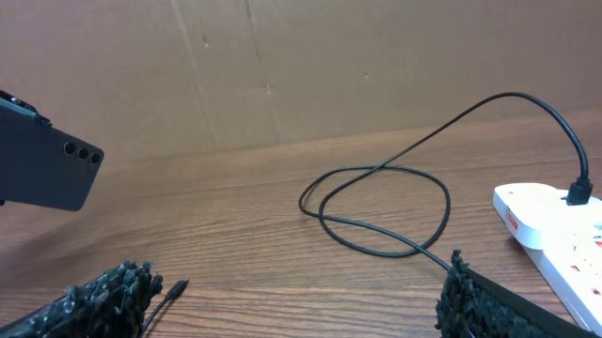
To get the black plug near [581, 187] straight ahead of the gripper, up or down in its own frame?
down
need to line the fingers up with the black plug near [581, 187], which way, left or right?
right
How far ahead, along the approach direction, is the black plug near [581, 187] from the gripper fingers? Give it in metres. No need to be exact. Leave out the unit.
0.17
